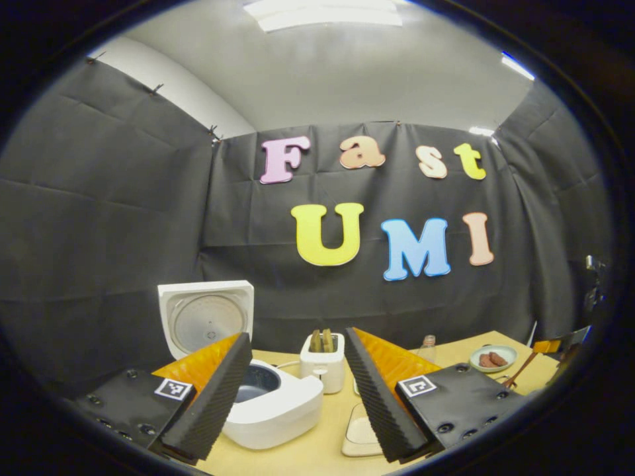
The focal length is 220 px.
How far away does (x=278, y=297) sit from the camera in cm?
99.1

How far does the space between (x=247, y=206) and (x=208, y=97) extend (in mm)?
2213

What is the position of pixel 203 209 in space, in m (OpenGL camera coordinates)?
(-0.724, 0.209, -1.198)

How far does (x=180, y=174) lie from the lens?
3.300 feet

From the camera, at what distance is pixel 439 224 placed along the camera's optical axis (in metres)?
0.956

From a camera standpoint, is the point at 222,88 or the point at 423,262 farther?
the point at 222,88

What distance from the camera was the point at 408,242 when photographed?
959 millimetres

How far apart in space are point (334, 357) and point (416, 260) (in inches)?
25.75

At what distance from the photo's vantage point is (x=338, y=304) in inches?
37.30

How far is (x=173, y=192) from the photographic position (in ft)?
3.125

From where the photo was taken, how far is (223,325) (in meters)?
0.502

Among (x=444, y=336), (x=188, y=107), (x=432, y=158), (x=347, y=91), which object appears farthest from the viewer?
(x=347, y=91)

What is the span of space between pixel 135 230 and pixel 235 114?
2777mm

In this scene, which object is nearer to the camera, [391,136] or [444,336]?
[444,336]

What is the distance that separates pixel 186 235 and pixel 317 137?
1043 mm

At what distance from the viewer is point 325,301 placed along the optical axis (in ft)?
3.145

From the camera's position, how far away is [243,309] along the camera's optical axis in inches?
21.38

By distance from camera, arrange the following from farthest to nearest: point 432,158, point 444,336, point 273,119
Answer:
1. point 273,119
2. point 432,158
3. point 444,336

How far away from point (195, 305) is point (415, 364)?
0.511 m

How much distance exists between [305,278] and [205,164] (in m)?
1.110

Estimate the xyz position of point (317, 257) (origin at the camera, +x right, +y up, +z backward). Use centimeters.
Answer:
(-0.1, -10.6, -100.8)

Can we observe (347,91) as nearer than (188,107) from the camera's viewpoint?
No

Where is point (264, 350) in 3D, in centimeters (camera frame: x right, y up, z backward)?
(-25.7, -66.4, -92.4)
